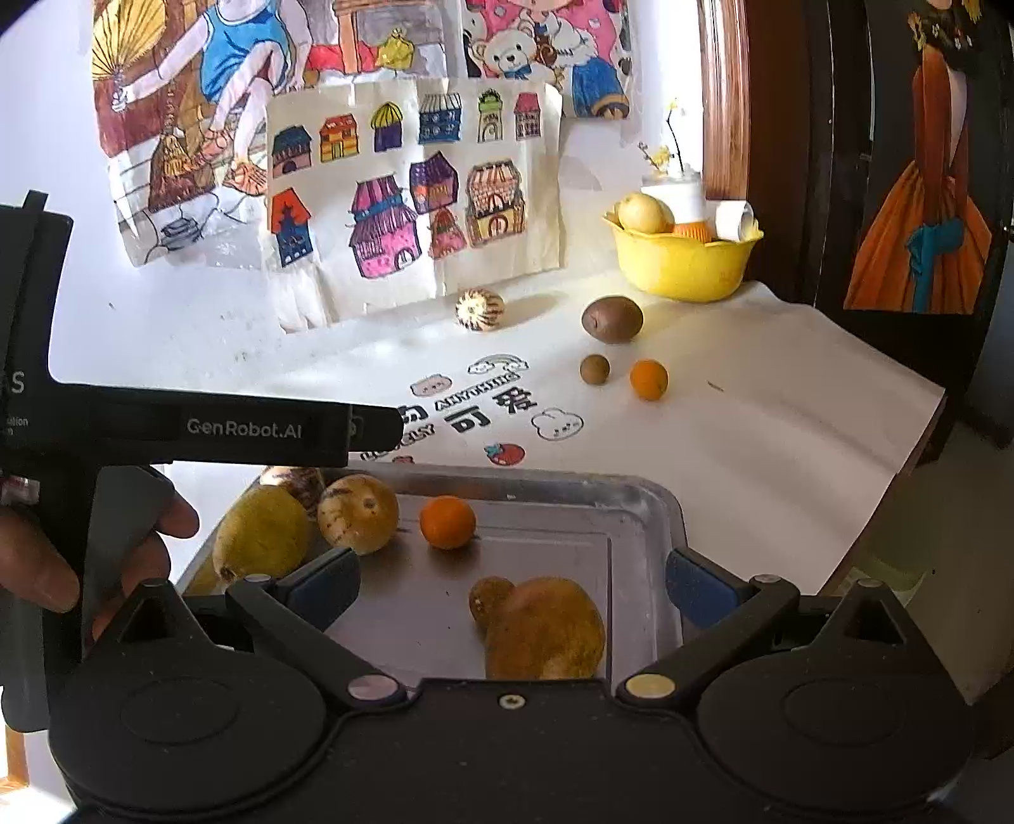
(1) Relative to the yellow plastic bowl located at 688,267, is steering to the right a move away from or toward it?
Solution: toward
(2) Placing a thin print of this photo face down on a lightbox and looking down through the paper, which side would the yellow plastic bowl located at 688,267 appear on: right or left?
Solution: left
